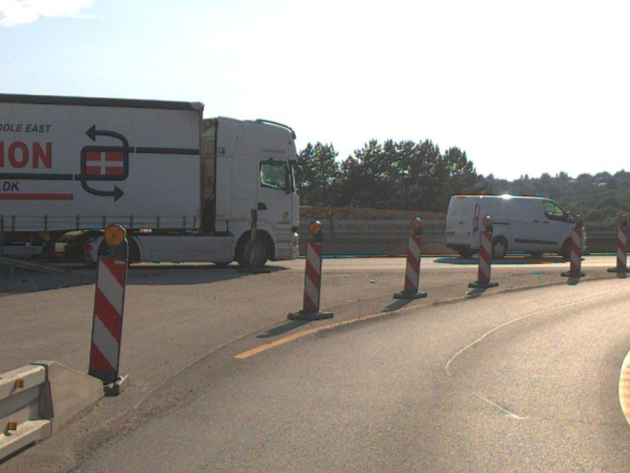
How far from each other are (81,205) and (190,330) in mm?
13332

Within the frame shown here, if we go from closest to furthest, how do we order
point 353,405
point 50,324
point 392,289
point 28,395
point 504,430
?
point 28,395, point 504,430, point 353,405, point 50,324, point 392,289

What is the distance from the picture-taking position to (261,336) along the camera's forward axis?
16.2 metres

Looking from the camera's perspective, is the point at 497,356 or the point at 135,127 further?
the point at 135,127

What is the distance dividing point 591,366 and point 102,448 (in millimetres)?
7800

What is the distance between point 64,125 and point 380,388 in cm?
1866

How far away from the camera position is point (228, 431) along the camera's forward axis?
364 inches

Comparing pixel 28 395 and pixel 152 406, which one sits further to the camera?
pixel 152 406

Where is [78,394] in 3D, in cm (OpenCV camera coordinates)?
(-187, 119, 941)

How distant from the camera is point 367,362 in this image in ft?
45.7

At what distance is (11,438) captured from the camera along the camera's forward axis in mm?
7858

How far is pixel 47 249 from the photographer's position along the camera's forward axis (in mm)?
29227

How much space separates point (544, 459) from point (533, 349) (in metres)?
7.31

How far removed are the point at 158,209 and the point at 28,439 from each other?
22245 millimetres

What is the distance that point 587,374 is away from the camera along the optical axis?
1366cm

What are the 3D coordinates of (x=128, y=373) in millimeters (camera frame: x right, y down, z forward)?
(-1928, 1336, 12260)

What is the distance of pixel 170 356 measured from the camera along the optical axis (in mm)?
13956

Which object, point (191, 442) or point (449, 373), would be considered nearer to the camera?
point (191, 442)

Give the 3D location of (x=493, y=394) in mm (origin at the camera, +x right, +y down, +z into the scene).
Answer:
(1755, 1485, 11863)

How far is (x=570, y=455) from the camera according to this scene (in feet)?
28.9

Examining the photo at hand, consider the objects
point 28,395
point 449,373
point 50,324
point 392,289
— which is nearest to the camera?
point 28,395

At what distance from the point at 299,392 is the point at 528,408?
2.16 meters

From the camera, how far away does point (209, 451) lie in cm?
839
